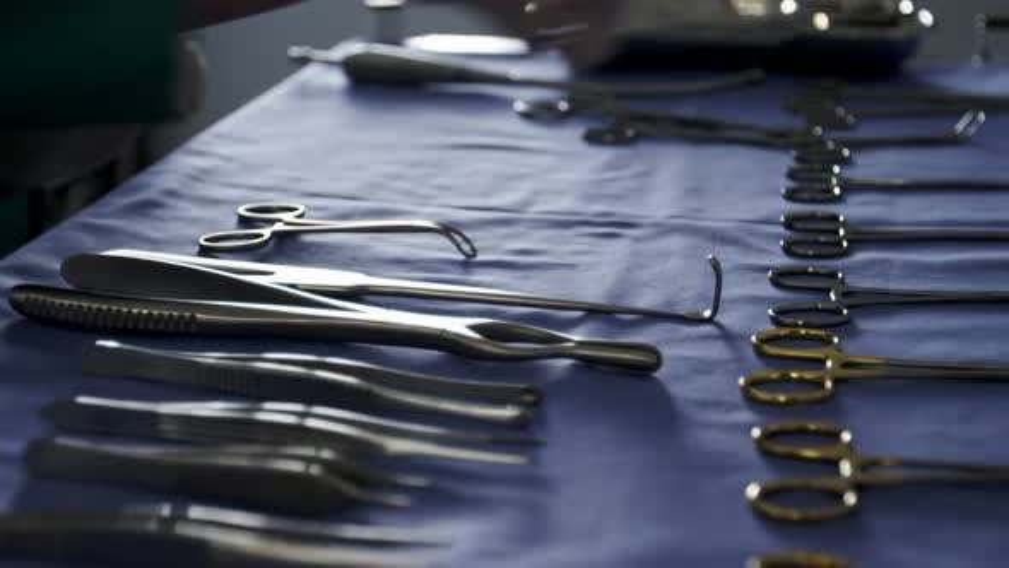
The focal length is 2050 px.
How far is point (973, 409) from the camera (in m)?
0.688
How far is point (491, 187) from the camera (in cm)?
95.8
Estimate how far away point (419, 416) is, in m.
0.670
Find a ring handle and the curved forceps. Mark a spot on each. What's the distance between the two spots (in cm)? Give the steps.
Ring handle: pixel (802, 486), depth ≈ 62.5 cm
Curved forceps: pixel (295, 226), depth ≈ 85.5 cm
Gap in the image plane ≈ 19.8 cm
Depth gap = 85.5 − 62.5 = 23.0 cm
Straight-line distance = √(gap in the image plane² + depth gap²) = √(19.8² + 23.0²) = 30.3 cm
